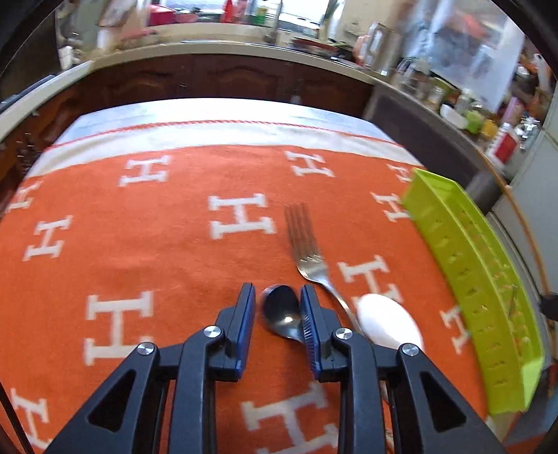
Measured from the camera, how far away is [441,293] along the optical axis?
0.535 ft

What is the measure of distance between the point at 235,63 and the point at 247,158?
2.001ft

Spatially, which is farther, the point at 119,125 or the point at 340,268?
the point at 119,125

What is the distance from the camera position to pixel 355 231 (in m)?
0.187

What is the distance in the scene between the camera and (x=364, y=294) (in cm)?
14.6

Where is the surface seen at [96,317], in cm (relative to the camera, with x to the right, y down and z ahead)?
(-10.8, 5.2, 9.0)

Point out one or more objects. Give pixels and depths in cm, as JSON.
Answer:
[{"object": "spoon", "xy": [282, 310], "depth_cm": 12.0}]

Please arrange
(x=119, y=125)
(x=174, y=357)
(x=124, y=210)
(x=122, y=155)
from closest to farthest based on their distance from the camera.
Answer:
(x=174, y=357) < (x=124, y=210) < (x=122, y=155) < (x=119, y=125)

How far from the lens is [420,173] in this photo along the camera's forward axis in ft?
0.728

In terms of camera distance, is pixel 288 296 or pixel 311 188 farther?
pixel 311 188

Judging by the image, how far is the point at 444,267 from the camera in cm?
18.2

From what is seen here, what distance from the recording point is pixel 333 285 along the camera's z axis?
14.5cm

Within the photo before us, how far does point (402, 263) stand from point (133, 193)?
0.245 meters

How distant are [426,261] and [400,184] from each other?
13.6 centimetres

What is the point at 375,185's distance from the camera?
0.829 feet

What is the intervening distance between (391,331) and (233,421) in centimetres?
10.5

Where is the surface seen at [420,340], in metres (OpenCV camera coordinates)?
(0.092, 0.072, 0.108)

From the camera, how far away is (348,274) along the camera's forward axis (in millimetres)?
155
